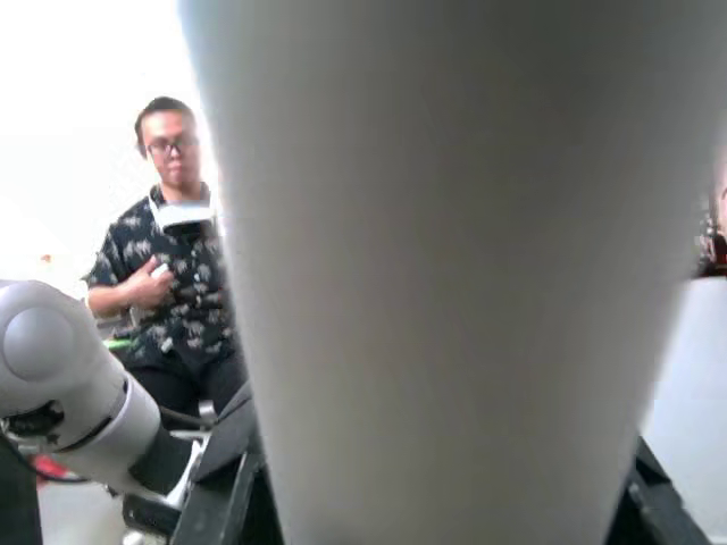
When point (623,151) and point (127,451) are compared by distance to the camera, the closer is point (623,151).
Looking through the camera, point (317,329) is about 5.4 centimetres away.
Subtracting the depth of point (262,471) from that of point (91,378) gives 19.8 centimetres.
